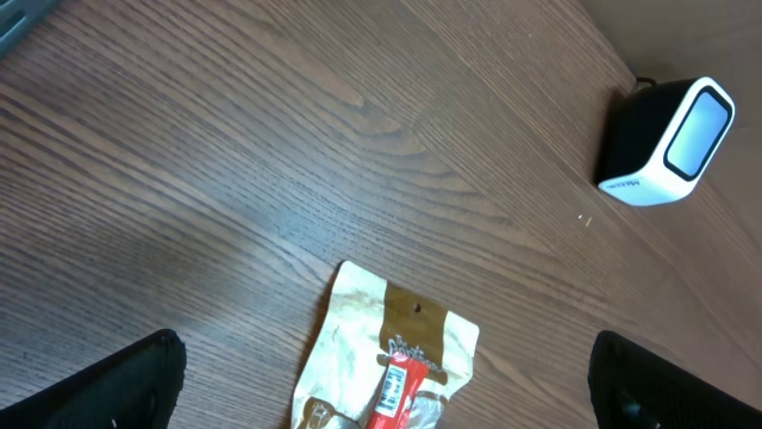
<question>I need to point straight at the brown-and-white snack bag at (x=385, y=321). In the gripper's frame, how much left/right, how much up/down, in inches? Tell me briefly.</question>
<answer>The gripper should go 0.1 inches right and 5.0 inches down.</answer>
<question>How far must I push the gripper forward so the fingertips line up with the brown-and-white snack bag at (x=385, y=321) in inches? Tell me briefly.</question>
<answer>6.1 inches more.</answer>
